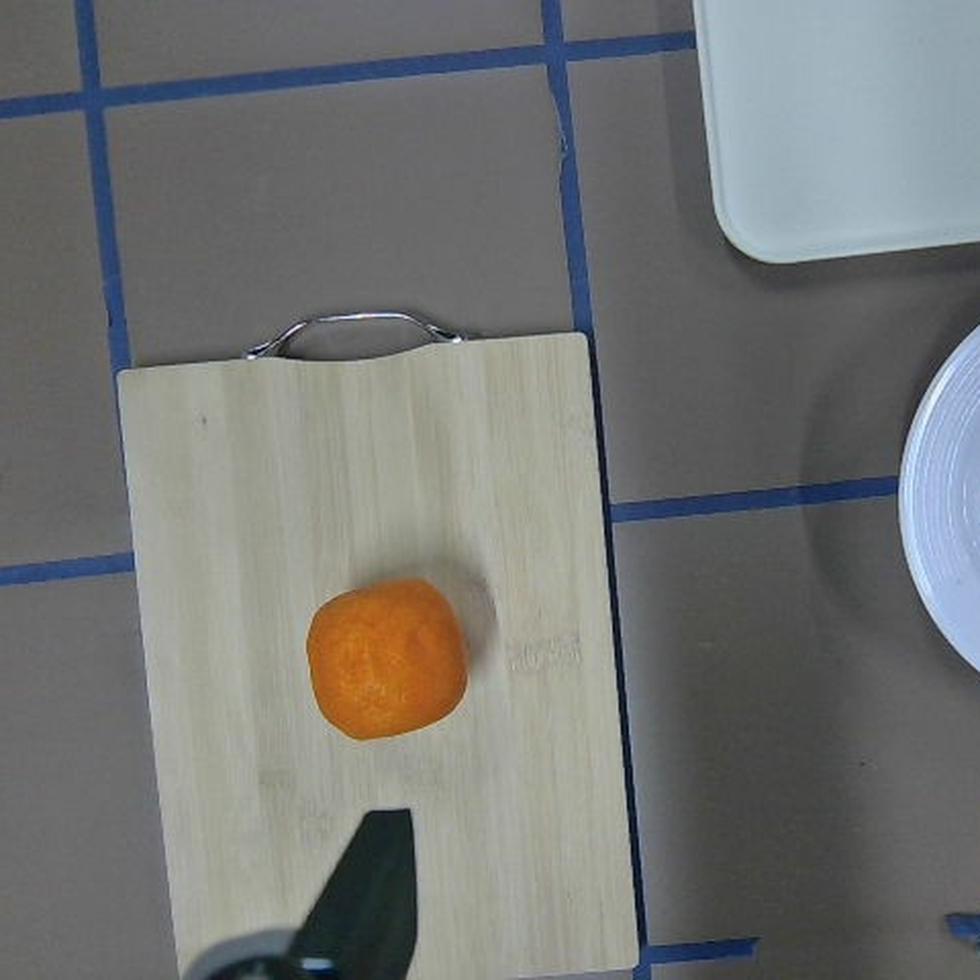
In this image, how far are the gripper's fingertips from the orange at x=386, y=654 (cm)? Leave out the unit.

29.5

